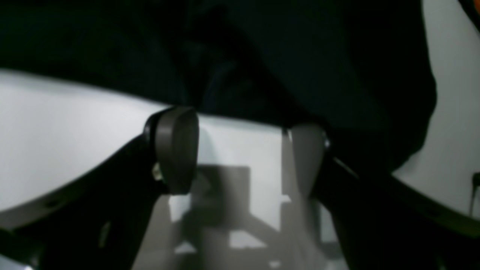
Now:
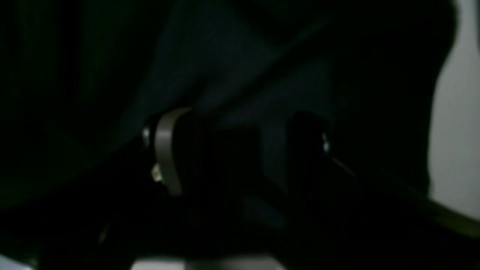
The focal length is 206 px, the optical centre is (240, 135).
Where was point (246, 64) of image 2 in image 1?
out of view
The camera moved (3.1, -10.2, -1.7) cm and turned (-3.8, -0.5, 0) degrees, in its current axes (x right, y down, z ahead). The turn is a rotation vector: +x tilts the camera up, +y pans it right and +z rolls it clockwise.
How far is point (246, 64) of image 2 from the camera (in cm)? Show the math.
Same point in image 1: out of view, so can't triangulate
Estimated depth ≈ 14.2 cm
